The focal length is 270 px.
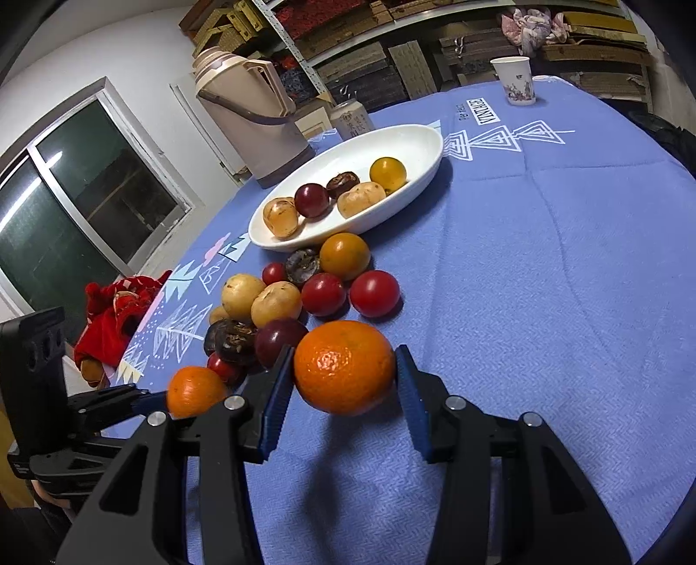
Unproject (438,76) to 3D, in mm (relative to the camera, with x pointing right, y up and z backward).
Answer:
(528, 1169, -1080)

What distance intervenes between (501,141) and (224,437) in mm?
360

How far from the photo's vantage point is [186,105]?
115.3 centimetres

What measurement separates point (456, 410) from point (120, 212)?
1758 mm

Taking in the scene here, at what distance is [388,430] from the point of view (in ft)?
0.399

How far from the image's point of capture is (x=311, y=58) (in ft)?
3.419

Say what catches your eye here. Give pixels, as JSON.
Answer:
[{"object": "plate", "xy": [435, 148]}]

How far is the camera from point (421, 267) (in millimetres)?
187

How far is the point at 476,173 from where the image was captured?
0.748 feet

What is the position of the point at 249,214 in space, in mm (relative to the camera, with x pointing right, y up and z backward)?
(-190, 144, -503)

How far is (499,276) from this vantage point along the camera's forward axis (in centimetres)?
14.7

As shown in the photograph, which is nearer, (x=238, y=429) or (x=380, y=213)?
(x=238, y=429)

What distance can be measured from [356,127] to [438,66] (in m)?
1.335

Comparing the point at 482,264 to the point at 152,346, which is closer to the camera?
the point at 482,264

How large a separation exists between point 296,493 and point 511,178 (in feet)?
0.965

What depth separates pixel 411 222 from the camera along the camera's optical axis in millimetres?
227

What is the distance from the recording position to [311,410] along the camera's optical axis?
0.497 ft
